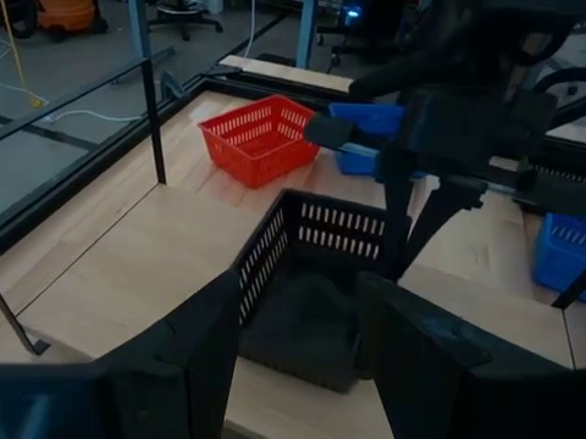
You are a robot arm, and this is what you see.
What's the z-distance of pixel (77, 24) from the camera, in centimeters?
About 331.5 cm
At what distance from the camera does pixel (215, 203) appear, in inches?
About 16.5 in
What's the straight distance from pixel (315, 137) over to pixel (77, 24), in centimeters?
About 392.9 cm
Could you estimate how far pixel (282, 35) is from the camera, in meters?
About 3.617 m
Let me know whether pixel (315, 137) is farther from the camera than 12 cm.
Yes
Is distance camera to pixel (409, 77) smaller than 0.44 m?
Yes
